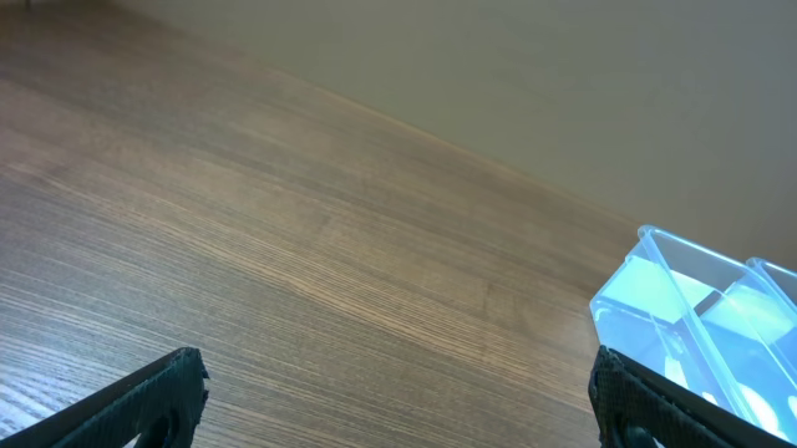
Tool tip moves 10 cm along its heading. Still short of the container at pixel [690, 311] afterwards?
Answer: yes
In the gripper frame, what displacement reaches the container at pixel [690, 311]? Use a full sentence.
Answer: In the gripper frame, the offset from the fingertips to the container at pixel [690, 311] is 20.1 cm right, 10.3 cm down and 15.1 cm forward.
